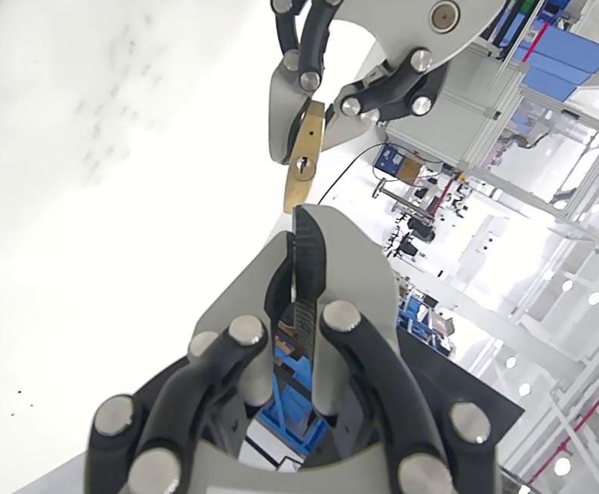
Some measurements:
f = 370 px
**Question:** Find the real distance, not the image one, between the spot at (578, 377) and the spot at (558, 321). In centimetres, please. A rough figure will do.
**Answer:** Roughly 113 cm.

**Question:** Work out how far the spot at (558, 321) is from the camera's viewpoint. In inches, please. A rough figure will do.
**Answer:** Estimated at 232 in.

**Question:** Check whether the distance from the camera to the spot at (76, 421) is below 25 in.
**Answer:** yep

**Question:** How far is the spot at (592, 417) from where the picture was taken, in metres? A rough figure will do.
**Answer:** Approximately 4.95 m.

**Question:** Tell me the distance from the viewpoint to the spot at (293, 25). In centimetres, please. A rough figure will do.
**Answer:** It's about 15 cm away.

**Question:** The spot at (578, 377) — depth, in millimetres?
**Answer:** Maybe 4995 mm.

